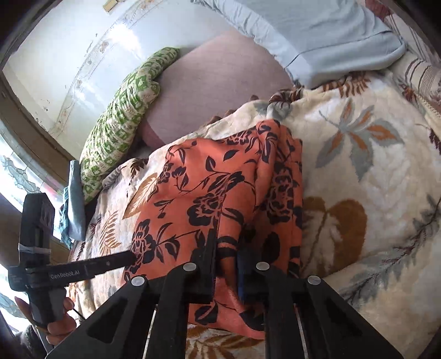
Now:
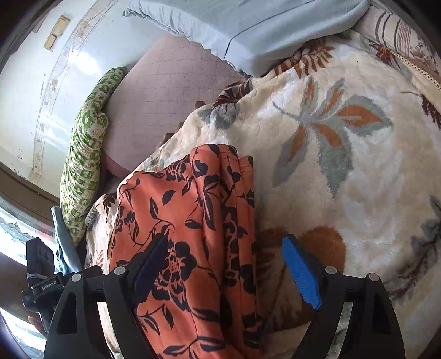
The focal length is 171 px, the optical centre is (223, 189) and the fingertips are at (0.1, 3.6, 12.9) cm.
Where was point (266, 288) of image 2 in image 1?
[305, 242]
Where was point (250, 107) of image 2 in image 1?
[301, 110]
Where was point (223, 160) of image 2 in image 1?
[283, 135]
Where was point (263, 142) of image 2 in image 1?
[309, 137]
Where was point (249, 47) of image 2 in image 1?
[311, 64]
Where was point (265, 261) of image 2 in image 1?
[305, 221]
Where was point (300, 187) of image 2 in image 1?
[335, 172]
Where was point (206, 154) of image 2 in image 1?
[272, 124]
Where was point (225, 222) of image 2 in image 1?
[283, 174]
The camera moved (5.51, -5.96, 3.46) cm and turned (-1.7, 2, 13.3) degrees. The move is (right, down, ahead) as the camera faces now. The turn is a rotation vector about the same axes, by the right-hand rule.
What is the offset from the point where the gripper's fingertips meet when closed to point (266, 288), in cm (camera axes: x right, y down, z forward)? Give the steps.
Match in image 1: (305, 242)
Lens distortion: too large to triangulate
Estimated depth ≈ 13.8 cm
Right of the camera ≈ 4.1 cm
Down from the camera ≈ 9.3 cm
Offset = (right, down, depth) - fingertips = (4.1, 9.3, 13.8) - (0.1, 3.6, 12.9) = (4.0, 5.7, 0.9) cm
Would the fingertips close on that exact spot? no
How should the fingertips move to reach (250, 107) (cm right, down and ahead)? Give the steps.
Match in image 1: (301, 110)
Lens distortion: too large to triangulate
Estimated depth ≈ 23.2 cm
Right of the camera ≈ 4.1 cm
Down from the camera ≈ -12.2 cm
Offset = (right, down, depth) - fingertips = (4.1, -12.2, 23.2) - (0.1, 3.6, 12.9) = (4.0, -15.8, 10.3) cm
Would the fingertips close on that exact spot? no
